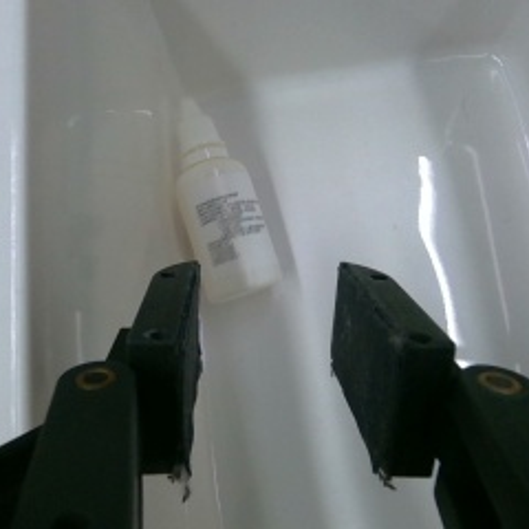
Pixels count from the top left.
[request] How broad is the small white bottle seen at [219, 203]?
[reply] About 2.9 centimeters.
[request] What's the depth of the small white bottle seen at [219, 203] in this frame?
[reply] Roughly 18.8 centimeters from the viewpoint.
